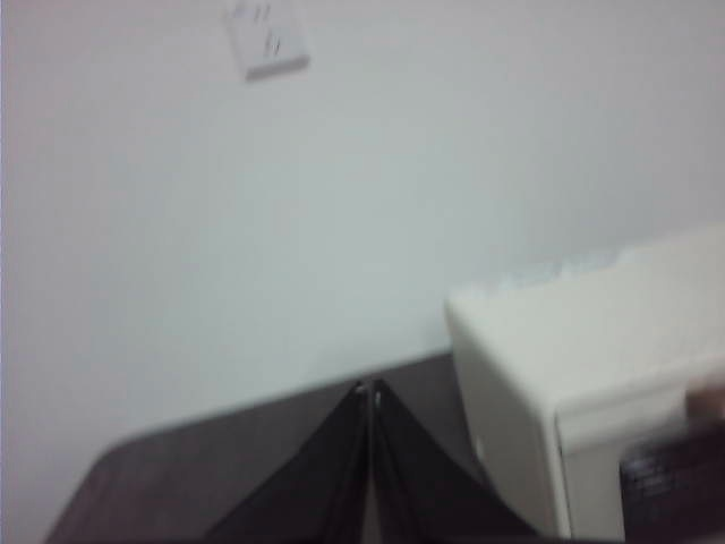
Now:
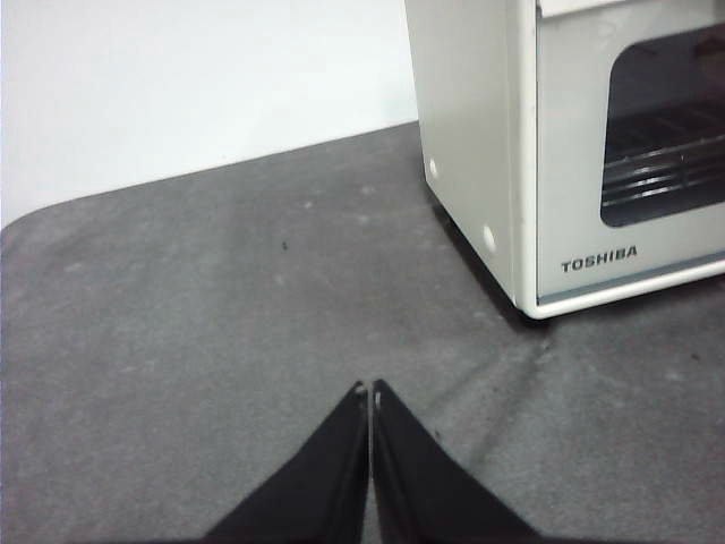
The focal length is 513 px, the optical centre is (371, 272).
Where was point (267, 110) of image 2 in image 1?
[322, 346]
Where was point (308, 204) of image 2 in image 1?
hidden
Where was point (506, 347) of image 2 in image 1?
out of view
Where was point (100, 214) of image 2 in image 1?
[177, 453]
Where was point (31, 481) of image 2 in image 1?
out of view
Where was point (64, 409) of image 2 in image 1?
out of view
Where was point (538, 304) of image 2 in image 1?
out of view
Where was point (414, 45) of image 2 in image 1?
[456, 358]
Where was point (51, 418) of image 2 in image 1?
out of view
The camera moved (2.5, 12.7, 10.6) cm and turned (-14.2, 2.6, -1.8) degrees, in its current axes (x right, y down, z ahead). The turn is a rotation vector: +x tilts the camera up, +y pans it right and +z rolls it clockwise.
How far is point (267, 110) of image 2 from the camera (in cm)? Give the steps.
Same point in image 1: (322, 346)
Lens distortion: small
With the camera's turn undone = (322, 346) rotated by (14.2, -2.6, 1.8) degrees = (298, 216)
Disparity in y = 216 − 110 = 106 px
Pixels from centre = 216 − 272 = -56 px
Depth = (focal length × move down − pixels from centre × move ahead) ÷ disparity = (513 × 12.7 − (-56) × 10.6) ÷ 106 = (6515.1 − (-593.6)) ÷ 106 = 7108.7 ÷ 106 = 67.1 cm
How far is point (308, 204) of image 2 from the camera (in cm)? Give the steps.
Same point in image 1: hidden, so can't triangulate
Estimated depth ≈ 53.5 cm
